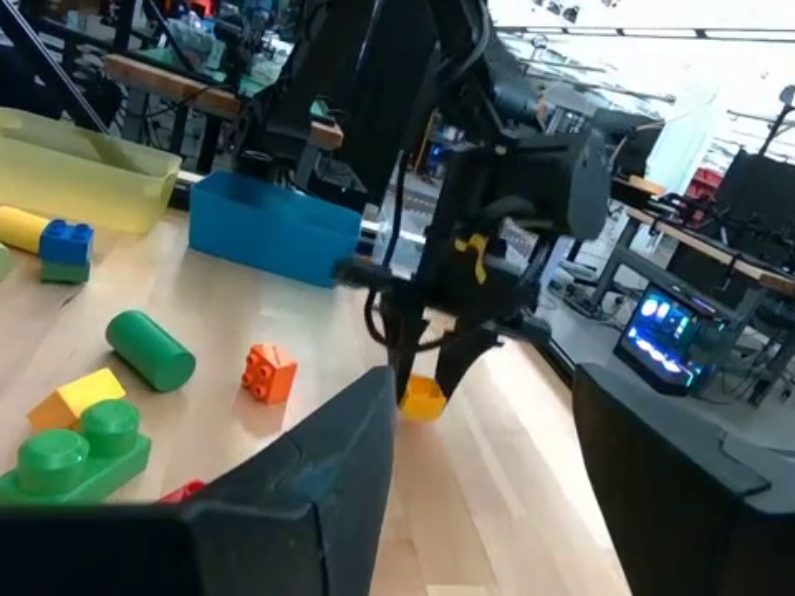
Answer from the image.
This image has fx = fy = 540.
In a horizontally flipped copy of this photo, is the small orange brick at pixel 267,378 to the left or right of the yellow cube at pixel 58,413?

left

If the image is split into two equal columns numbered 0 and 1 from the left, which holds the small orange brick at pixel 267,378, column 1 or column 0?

column 0

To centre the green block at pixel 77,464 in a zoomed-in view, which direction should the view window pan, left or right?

left

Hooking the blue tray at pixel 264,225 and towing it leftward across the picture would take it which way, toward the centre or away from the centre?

away from the centre

